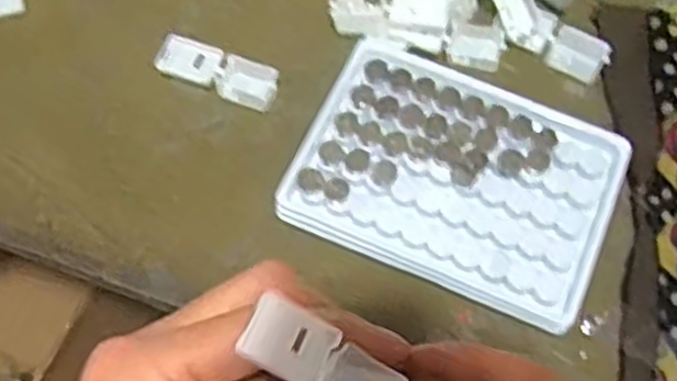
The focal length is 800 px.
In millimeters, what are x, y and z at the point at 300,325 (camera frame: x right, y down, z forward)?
(-11, 39, 231)

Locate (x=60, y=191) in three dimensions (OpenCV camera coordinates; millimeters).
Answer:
(-122, 0, 352)

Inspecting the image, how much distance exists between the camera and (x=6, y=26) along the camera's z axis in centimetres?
38.8

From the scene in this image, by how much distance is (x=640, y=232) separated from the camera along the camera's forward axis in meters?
0.35

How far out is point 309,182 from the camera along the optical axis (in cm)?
34.1

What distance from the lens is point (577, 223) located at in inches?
13.39

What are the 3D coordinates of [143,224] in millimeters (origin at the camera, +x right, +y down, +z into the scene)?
(-85, 15, 348)

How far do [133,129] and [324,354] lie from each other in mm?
177

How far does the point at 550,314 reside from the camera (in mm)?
322

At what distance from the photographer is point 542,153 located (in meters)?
0.35

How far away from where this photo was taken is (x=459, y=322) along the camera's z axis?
329 millimetres

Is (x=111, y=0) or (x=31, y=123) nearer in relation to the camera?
(x=31, y=123)

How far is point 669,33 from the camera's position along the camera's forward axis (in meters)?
0.39

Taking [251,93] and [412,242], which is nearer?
[412,242]

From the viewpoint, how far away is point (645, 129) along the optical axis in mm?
364

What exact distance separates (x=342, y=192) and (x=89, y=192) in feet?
0.37

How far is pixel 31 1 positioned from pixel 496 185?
0.24m

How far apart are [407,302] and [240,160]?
0.10 meters

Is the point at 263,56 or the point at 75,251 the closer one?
the point at 75,251

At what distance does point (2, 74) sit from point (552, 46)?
26.2 cm
